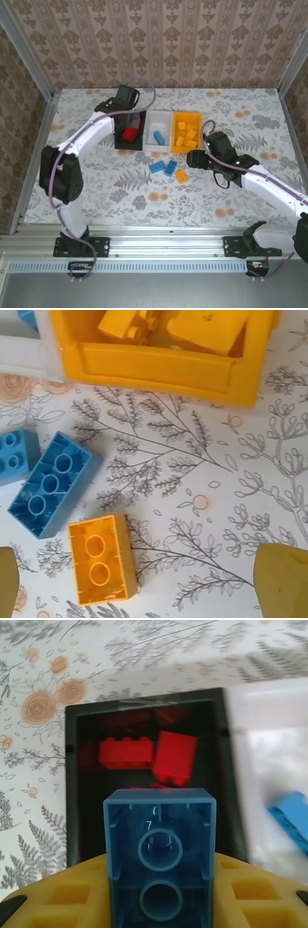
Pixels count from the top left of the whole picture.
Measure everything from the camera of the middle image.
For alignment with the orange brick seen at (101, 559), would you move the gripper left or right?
Left

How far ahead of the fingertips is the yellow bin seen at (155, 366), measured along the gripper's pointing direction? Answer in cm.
13 centimeters

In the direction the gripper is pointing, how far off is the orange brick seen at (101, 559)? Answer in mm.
87 millimeters

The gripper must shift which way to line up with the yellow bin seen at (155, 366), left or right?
Right

